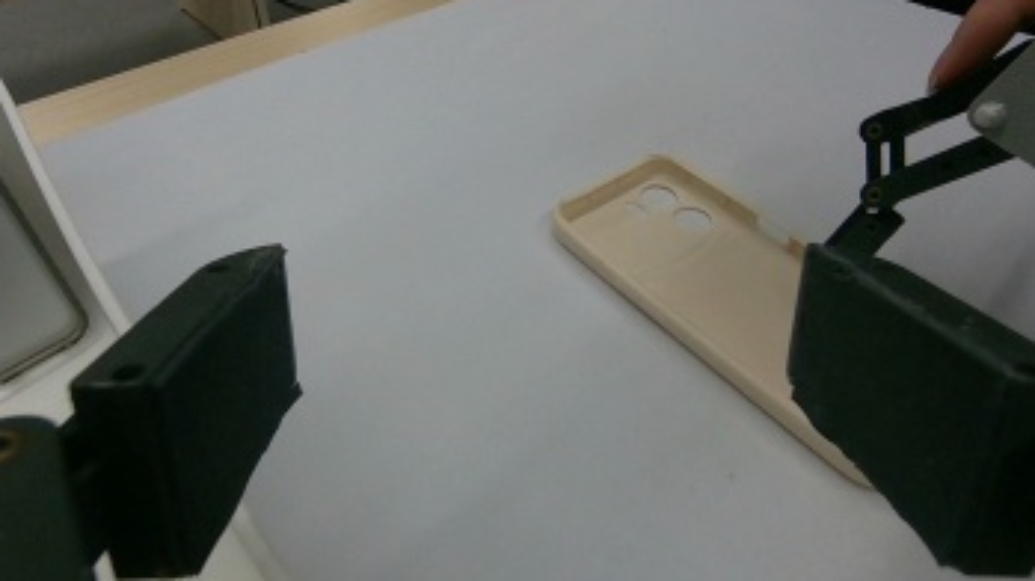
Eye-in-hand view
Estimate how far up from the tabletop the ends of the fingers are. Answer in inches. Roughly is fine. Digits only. 5
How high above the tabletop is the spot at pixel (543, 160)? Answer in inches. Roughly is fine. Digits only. 0
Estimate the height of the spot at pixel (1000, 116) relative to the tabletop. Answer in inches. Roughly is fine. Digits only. 4
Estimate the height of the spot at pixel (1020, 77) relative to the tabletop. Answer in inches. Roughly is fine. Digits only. 4
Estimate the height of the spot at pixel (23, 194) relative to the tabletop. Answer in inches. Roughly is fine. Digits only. 2
